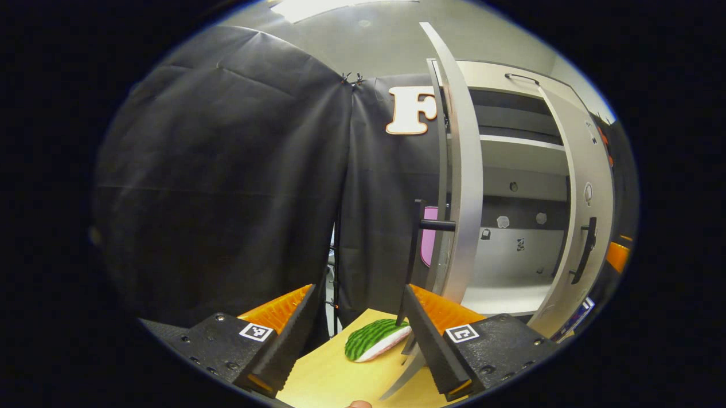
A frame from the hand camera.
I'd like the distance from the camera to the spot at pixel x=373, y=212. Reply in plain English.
Looking through the camera, the spot at pixel x=373, y=212 is about 29.6 inches away.
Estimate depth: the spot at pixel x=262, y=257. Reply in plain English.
The distance between the lens and the spot at pixel x=262, y=257 is 17.4 inches.
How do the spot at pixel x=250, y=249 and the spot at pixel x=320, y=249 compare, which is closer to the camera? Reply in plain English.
In the depth comparison of the spot at pixel x=250, y=249 and the spot at pixel x=320, y=249, the closer one is the spot at pixel x=250, y=249.
